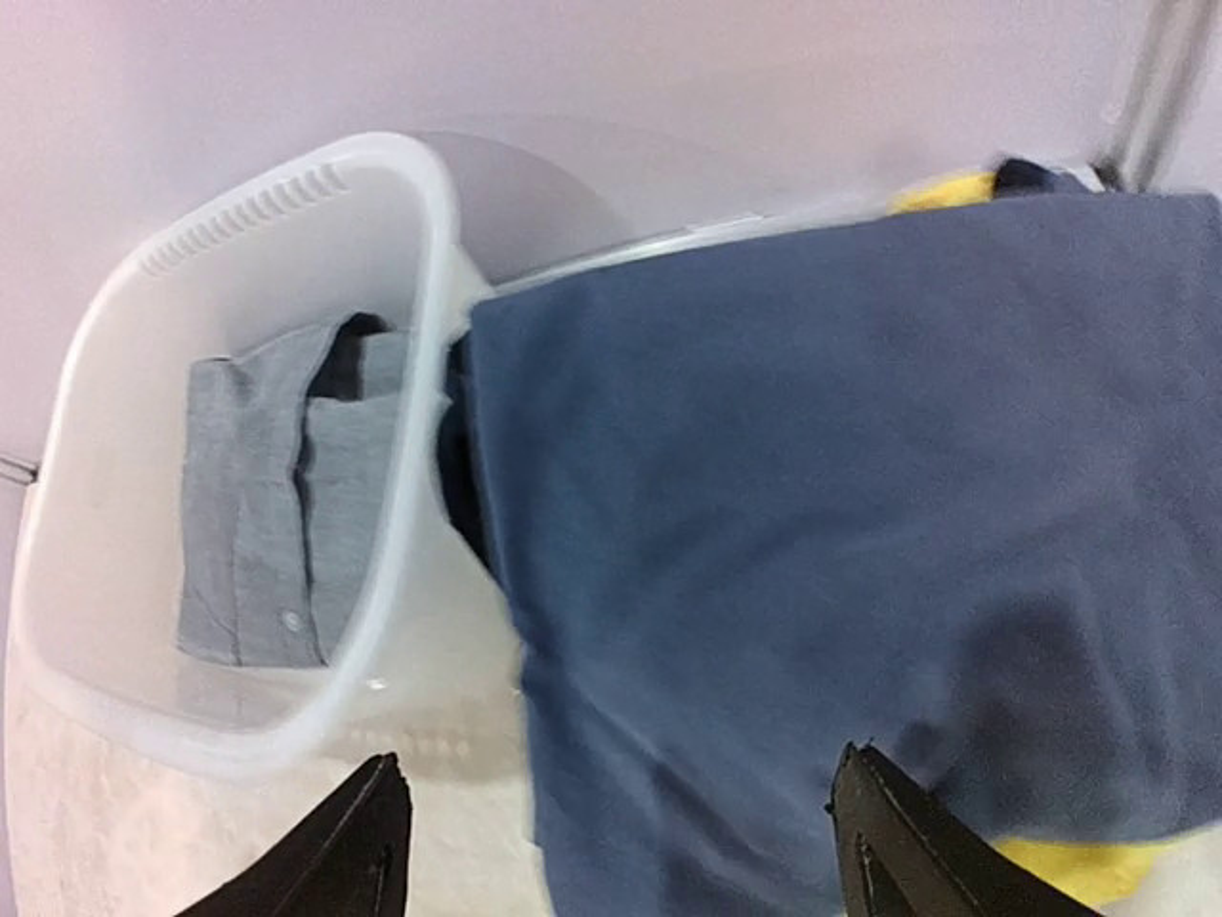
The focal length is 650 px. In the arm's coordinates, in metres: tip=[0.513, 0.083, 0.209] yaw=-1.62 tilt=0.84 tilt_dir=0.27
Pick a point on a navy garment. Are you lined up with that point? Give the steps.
Navy garment: pixel (825, 488)
Spot straight below the gripper: (718, 745)
Offset right in the image ≈ 0.035 m
Offset up in the image ≈ 0.070 m
Image right, in the arm's axes = (cos(yaw), sin(yaw)) = (cos(-1.62), sin(-1.62)) = (-0.049, -0.999)
Image up, in the arm's axes = (-sin(yaw), cos(yaw)) = (0.999, -0.049)
Move = offset right × image right + offset up × image up = 0.035 × (-0.049, -0.999) + 0.070 × (0.999, -0.049) = (0.068, -0.038) m
New position = tip + move = (0.513, 0.083) + (0.068, -0.038) = (0.581, 0.045) m
Length of the move = √(0.068² + (-0.038)²) = 0.078 m
Lined up (within 0.02 m)? 0.078 ≥ 0.02, so no
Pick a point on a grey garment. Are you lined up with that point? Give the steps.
Grey garment: pixel (277, 524)
Spot straight below the gripper: (718, 745)
Offset right in the image ≈ -0.248 m
Offset up in the image ≈ 0.100 m
Image right, in the arm's axes = (cos(yaw), sin(yaw)) = (cos(-1.62), sin(-1.62)) = (-0.049, -0.999)
Image up, in the arm's axes = (-sin(yaw), cos(yaw)) = (0.999, -0.049)
Move = offset right × image right + offset up × image up = -0.248 × (-0.049, -0.999) + 0.100 × (0.999, -0.049) = (0.112, 0.243) m
New position = tip + move = (0.513, 0.083) + (0.112, 0.243) = (0.625, 0.326) m
Length of the move = √(0.112² + 0.243²) = 0.268 m
Lined up (within 0.02 m)? 0.268 ≥ 0.02, so no
